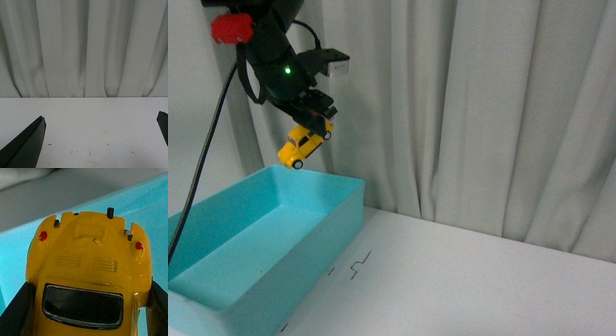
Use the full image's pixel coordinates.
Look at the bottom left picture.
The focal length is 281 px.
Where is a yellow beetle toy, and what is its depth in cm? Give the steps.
Position in the image: (86, 299)
Opposite edges: (35, 299), (146, 299)
Span in pixels = 146 - 35 = 111 px
True span ≈ 3.5 cm
Depth = focal length * true span / span in pixels = 281 * 3.5 / 111 = 8.9 cm
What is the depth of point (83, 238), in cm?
8.8
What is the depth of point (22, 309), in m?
0.080
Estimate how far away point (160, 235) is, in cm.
29.5
